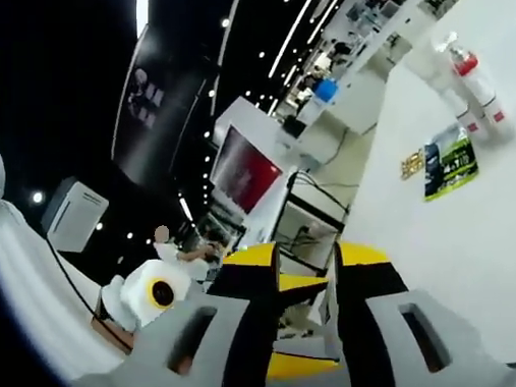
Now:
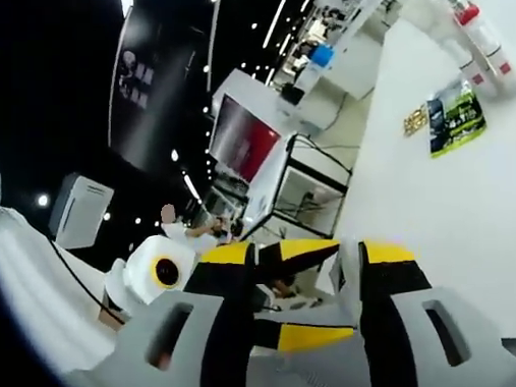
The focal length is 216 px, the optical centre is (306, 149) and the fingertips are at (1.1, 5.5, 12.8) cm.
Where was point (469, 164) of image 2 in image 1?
[460, 208]
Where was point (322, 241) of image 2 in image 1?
[316, 278]
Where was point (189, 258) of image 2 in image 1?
[185, 283]
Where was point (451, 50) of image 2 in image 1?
[449, 100]
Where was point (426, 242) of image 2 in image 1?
[415, 280]
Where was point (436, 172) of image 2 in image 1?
[428, 215]
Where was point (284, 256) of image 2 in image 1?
[281, 287]
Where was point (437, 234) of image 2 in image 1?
[425, 273]
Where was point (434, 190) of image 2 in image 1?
[425, 232]
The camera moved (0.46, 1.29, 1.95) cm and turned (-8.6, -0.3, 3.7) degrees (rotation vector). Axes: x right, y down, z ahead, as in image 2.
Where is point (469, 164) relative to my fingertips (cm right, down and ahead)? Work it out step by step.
Same point in image 1: (460, 208)
Lens distortion: too large to triangulate
Depth: about 23.8 cm
Right of the camera: about 22.9 cm
Down from the camera: about 2.0 cm
Offset = (right, down, depth) - fingertips = (22.9, 2.0, 23.8) - (1.1, 5.5, 12.8) = (21.8, -3.5, 11.0) cm
Between the fingers? no
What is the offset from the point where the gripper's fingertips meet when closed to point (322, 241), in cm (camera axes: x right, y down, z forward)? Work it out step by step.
Same point in image 1: (316, 278)
Lens distortion: too large to triangulate
Depth: about 14.9 cm
Right of the camera: about 1.2 cm
Down from the camera: about 6.8 cm
Offset = (right, down, depth) - fingertips = (1.2, 6.8, 14.9) - (1.1, 5.5, 12.8) = (0.1, 1.3, 2.1) cm
Between the fingers? no
